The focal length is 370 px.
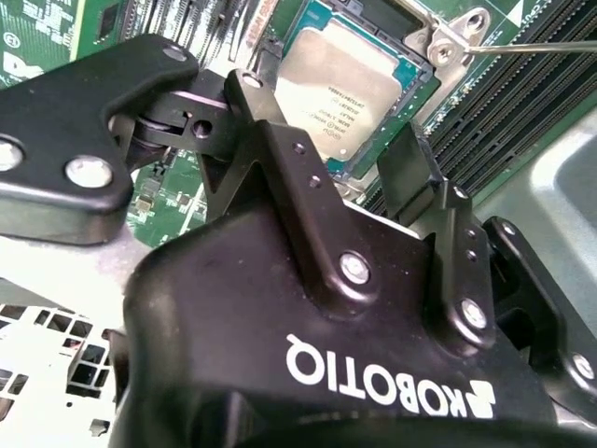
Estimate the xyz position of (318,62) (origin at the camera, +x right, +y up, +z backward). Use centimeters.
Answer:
(0.7, 5.6, -12.8)

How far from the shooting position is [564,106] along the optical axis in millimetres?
141

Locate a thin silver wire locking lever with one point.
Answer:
(542,47)

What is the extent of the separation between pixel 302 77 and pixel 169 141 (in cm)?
5.6

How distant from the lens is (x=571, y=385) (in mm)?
75

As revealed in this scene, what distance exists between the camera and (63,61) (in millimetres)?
137

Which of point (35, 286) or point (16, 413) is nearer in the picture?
point (35, 286)

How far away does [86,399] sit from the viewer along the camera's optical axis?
0.17 meters

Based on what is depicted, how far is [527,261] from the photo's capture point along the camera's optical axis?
98 mm

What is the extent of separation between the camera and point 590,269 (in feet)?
0.41

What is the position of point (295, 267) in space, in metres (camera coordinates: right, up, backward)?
(0.000, -0.008, -0.064)

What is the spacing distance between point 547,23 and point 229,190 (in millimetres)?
120

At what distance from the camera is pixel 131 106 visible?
0.254ft

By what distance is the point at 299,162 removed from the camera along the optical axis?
7.7 centimetres

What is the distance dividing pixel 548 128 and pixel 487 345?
121 mm

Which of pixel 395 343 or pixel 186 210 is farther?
pixel 186 210

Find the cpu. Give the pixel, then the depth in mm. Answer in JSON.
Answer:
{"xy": [341, 85], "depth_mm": 133}

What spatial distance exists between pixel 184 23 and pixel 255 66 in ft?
0.09
